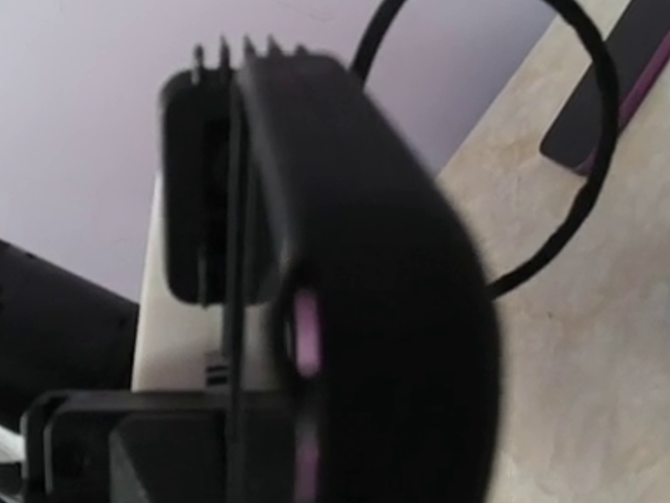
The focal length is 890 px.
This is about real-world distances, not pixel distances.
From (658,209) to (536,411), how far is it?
0.124 meters

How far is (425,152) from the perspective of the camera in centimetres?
76.7

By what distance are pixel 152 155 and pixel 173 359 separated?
0.570 meters

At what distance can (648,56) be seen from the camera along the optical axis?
1.704 ft

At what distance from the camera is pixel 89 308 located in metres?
0.271

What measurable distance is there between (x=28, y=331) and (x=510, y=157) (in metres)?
0.446

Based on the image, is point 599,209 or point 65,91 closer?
point 599,209

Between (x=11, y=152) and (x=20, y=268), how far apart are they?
51.3cm

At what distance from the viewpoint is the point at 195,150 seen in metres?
0.169

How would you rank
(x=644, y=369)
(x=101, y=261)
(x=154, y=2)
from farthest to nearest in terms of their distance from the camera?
1. (x=101, y=261)
2. (x=154, y=2)
3. (x=644, y=369)

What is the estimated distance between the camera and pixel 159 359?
203 mm

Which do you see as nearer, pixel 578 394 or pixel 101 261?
pixel 578 394

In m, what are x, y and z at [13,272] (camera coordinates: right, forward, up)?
(-0.100, 0.265, -0.006)

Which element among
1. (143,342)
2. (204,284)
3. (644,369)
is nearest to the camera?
(204,284)

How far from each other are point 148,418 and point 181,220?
41 mm

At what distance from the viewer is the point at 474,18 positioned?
72.1cm

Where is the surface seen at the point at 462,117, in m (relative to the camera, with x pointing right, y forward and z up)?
(0.108, 0.753, 0.114)

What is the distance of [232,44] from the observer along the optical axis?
71.7cm

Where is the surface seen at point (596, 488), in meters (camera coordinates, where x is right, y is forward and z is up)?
(0.120, 0.392, -0.107)

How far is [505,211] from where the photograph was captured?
1.976ft

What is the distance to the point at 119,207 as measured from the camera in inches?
30.28

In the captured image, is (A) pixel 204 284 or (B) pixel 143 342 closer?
(A) pixel 204 284

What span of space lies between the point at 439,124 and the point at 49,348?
545 mm
